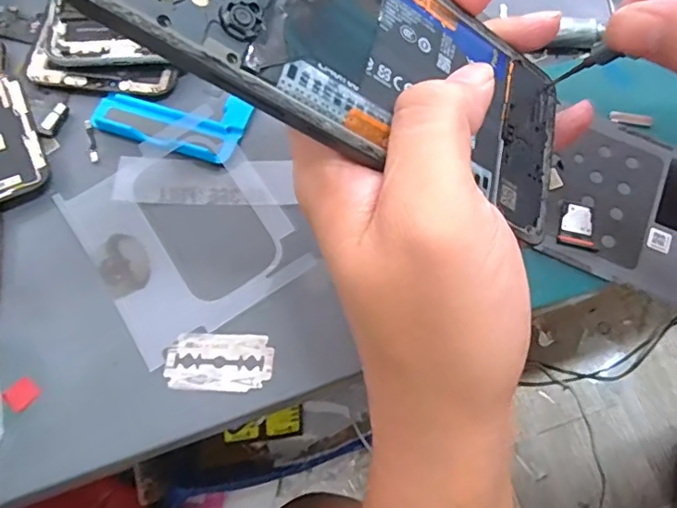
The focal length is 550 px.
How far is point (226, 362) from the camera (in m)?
0.224
